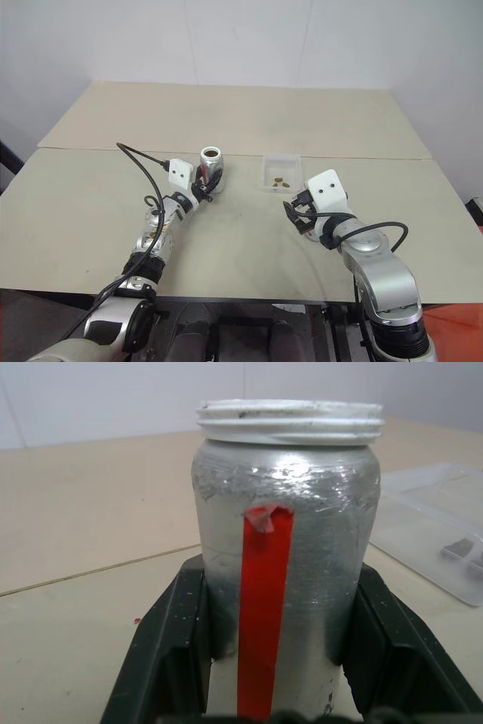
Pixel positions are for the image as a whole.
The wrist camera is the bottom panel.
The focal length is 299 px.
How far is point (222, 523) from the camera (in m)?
0.06
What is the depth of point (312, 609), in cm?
6.5
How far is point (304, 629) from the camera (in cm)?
6.7
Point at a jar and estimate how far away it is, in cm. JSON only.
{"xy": [283, 550], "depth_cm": 6.0}
